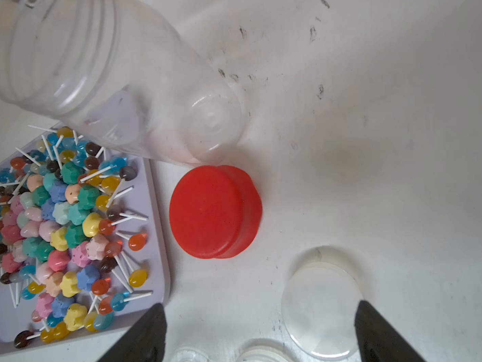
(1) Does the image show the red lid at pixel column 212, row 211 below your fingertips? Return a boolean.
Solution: false
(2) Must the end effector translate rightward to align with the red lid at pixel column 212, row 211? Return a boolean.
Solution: false
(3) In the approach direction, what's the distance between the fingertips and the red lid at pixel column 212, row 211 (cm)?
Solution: 7.8 cm
